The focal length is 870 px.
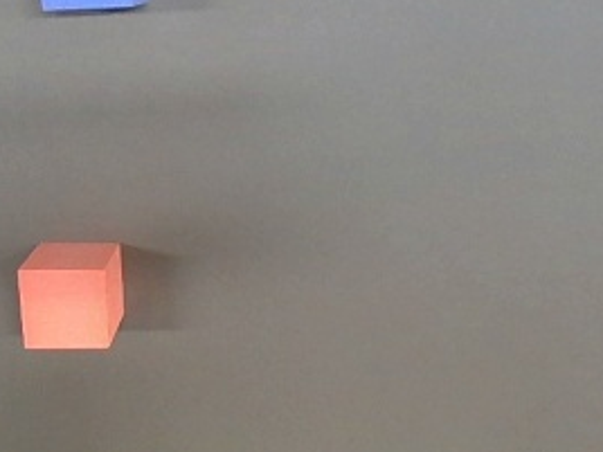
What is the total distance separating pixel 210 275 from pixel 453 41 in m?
0.255

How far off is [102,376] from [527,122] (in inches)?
15.25

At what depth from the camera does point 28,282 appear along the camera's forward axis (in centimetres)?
62.2

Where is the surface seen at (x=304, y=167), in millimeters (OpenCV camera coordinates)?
(2, -44, 653)

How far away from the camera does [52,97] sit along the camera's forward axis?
0.640 metres

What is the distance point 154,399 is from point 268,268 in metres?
0.146

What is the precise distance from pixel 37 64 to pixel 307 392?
330 millimetres

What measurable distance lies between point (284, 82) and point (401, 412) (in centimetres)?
28.4

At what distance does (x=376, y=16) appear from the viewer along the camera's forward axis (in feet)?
2.030

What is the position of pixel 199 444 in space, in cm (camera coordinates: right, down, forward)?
(-8.4, 17.7, 72.5)

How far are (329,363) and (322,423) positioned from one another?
0.177ft

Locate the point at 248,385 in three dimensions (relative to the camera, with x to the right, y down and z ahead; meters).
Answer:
(-0.042, 0.127, 0.709)

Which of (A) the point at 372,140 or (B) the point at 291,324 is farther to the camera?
(B) the point at 291,324

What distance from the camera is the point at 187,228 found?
66.9cm

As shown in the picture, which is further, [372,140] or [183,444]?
[183,444]

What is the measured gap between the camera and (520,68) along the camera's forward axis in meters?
0.628

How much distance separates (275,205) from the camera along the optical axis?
66.3 cm

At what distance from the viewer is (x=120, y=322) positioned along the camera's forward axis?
0.693 meters

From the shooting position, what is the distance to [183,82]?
2.083ft

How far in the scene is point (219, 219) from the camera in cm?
66.6
